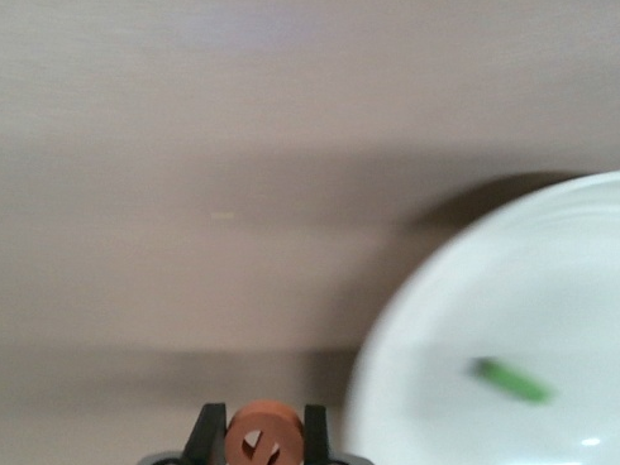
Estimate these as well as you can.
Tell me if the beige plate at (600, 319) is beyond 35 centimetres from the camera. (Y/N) N.
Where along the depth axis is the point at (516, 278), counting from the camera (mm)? Approximately 199 millimetres.
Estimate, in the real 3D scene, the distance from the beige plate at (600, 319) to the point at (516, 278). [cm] Approximately 4.4 centimetres.
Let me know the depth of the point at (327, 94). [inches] Approximately 7.2 inches.
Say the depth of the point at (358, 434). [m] Approximately 0.185 metres.
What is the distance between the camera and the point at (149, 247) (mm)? Approximately 192 millimetres.
